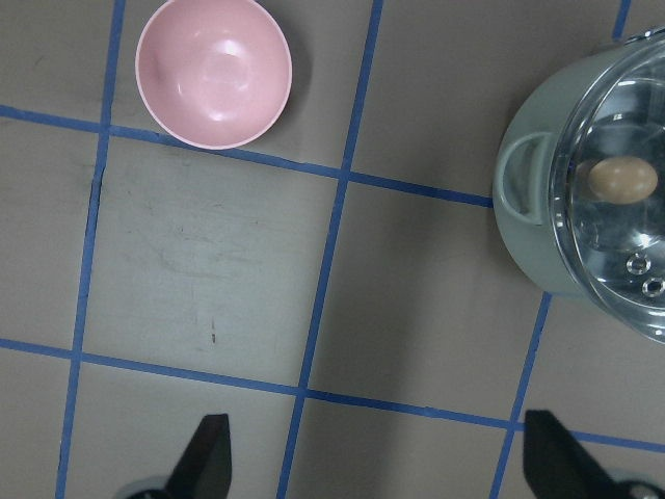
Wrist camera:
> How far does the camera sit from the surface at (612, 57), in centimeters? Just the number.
37.0
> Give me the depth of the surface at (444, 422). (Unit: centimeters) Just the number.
53.3
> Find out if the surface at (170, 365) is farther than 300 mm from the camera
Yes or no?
Yes.
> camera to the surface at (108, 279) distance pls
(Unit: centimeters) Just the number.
49.3
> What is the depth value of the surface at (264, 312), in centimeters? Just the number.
50.5
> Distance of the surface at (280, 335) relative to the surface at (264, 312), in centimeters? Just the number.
3.0
